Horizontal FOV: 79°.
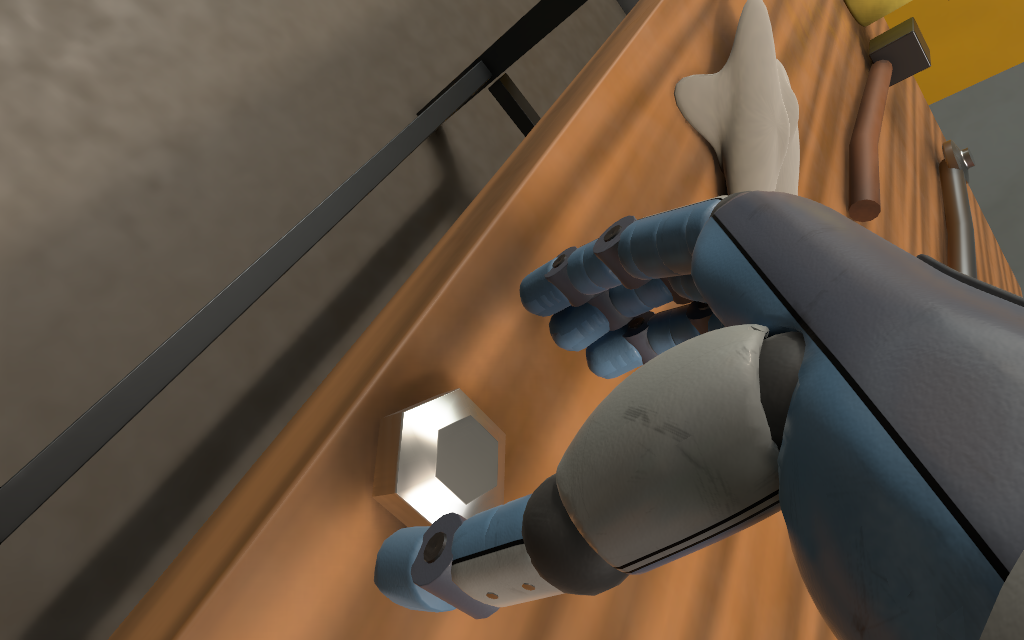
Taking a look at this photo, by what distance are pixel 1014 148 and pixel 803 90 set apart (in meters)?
3.98

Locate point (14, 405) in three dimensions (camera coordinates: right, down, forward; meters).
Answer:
(-0.592, 0.102, 0.735)

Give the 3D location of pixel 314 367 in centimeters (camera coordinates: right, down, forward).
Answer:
(-32.1, 7.7, 100.3)

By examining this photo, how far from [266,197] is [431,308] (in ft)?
3.09

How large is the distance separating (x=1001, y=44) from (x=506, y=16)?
1463 mm

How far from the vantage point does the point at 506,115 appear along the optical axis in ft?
5.01

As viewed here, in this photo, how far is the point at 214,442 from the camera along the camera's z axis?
87.1 centimetres

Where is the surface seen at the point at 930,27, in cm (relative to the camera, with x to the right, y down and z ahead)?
(125.9, -88.0, 185.7)

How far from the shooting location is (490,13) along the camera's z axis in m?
1.60

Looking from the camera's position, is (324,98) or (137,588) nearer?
(137,588)

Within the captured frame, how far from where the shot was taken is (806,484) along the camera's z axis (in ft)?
0.22

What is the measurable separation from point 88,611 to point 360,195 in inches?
24.27

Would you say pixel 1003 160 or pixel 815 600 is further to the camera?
pixel 1003 160

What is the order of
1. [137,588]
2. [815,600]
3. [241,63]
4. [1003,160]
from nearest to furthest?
[815,600] < [137,588] < [241,63] < [1003,160]

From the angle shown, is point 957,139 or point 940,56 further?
point 957,139

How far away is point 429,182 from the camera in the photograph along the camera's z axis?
1290mm

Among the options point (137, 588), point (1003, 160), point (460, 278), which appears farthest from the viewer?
point (1003, 160)

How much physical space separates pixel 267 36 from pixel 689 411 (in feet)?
4.13

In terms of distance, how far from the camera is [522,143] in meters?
0.32

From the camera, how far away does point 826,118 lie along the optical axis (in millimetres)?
569

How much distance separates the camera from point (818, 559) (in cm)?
6.5

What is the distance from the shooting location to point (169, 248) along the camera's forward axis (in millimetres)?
903

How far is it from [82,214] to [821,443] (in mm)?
1002
